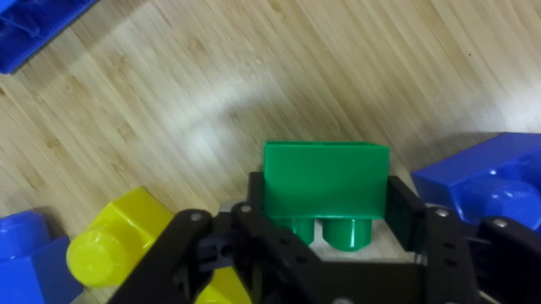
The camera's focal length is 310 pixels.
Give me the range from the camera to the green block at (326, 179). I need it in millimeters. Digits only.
148
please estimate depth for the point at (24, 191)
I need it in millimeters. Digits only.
195
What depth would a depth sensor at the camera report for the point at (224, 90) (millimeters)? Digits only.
186
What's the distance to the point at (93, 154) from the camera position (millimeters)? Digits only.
192
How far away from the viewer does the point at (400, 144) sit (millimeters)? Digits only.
191
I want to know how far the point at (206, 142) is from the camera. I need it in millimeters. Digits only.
190
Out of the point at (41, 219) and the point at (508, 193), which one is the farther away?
point at (41, 219)
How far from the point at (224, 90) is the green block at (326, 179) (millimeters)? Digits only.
83
